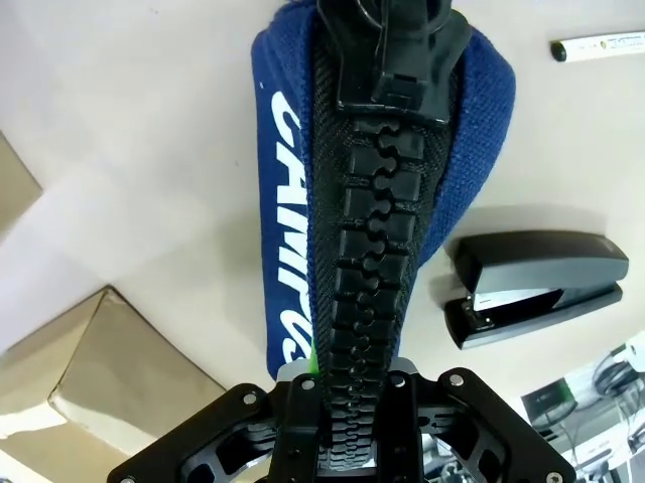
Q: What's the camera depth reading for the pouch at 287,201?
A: 5.7 inches
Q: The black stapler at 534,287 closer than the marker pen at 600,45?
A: No
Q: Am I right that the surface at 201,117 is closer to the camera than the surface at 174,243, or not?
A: Yes
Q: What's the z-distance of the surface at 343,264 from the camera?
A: 3.1 inches
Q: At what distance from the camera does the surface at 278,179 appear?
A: 5.6 inches
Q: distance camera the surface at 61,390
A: 5.2 inches
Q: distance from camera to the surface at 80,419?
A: 5.4 inches
